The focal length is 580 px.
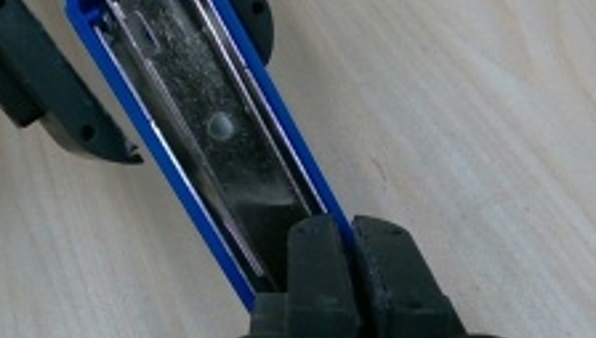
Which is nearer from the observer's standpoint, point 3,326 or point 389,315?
point 389,315

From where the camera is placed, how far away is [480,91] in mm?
191

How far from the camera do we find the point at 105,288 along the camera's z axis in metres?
0.17

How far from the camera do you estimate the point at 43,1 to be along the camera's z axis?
0.22 meters

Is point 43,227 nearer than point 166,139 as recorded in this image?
No

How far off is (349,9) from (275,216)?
4.69 inches

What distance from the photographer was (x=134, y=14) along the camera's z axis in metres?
0.12

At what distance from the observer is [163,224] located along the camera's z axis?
0.580 feet

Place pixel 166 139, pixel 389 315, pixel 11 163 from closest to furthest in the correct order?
1. pixel 389 315
2. pixel 166 139
3. pixel 11 163

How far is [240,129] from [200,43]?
0.02 meters

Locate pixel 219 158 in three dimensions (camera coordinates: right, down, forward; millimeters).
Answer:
(-15, -2, 114)

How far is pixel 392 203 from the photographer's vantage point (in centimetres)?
17.5

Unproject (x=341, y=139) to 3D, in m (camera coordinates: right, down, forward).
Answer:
(0.014, -0.009, 0.186)

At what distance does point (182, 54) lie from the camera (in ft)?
0.41

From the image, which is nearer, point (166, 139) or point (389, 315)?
point (389, 315)

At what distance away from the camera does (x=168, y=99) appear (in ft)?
0.43

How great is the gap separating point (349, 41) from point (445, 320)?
0.14 metres

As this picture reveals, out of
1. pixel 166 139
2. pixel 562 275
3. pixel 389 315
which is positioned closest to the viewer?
pixel 389 315

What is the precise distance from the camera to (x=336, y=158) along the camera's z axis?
0.18 metres

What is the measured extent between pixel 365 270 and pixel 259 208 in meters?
0.03

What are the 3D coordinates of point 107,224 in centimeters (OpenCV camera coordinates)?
(-5.9, 1.8, 17.8)

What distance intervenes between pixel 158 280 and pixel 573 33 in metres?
0.16

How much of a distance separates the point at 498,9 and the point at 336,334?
0.545 feet
